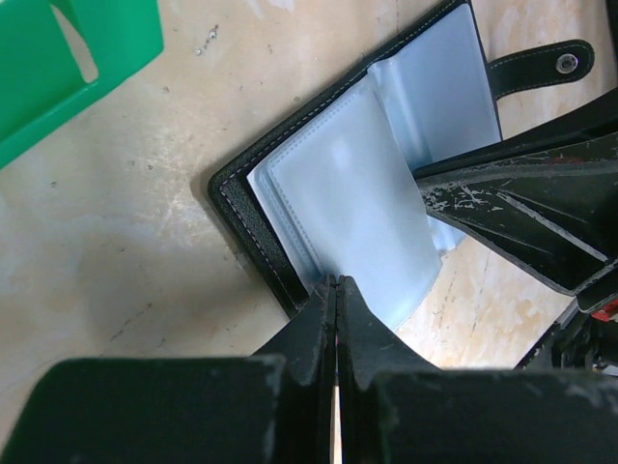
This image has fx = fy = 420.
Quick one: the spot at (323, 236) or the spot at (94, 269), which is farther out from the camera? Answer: The spot at (323, 236).
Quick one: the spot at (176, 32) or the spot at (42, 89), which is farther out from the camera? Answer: The spot at (176, 32).
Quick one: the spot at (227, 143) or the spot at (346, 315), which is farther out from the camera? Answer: The spot at (227, 143).
